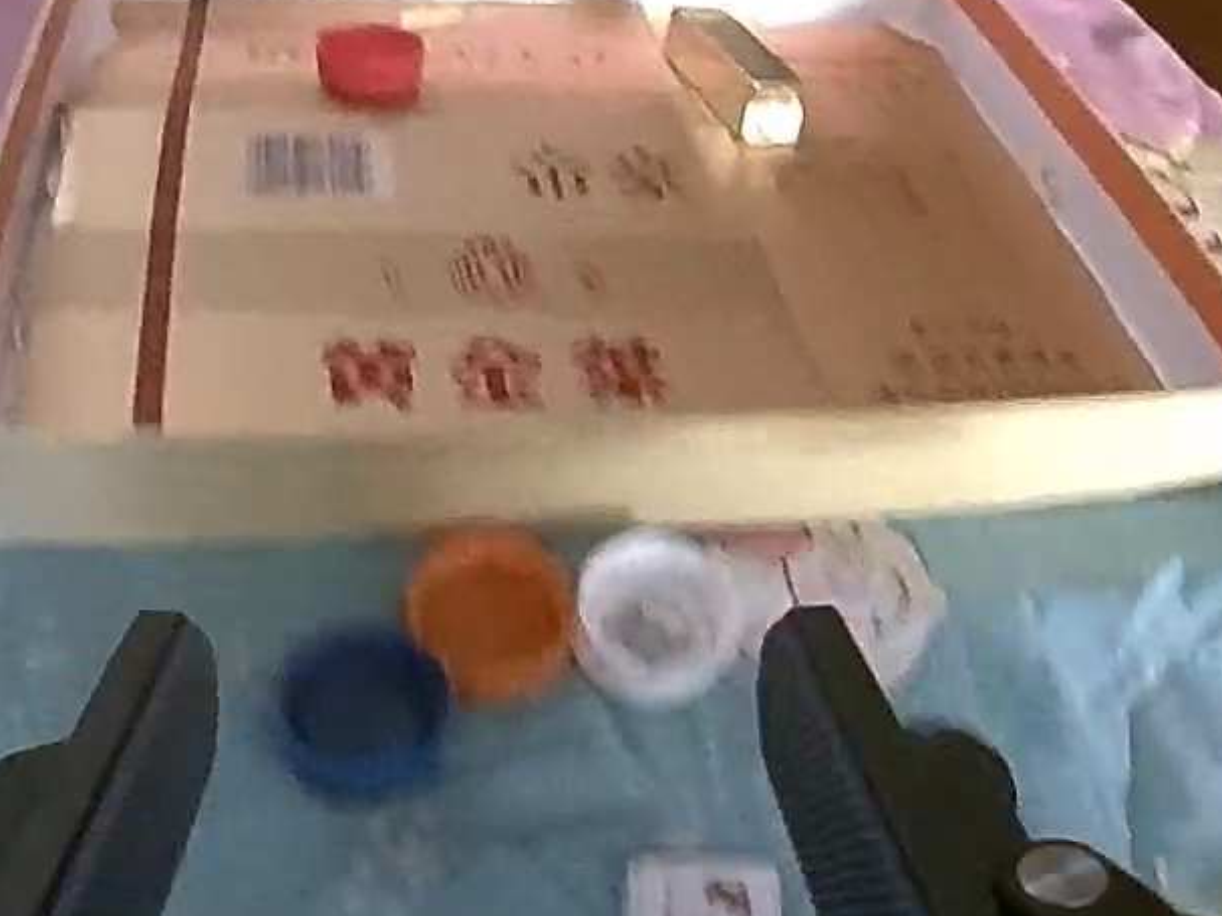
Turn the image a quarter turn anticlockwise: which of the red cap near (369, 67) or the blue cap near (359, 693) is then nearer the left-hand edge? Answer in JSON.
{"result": "the red cap"}

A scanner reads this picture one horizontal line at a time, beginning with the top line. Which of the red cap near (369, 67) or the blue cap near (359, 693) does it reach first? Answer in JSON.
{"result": "the red cap"}

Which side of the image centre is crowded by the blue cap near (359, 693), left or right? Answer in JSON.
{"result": "left"}

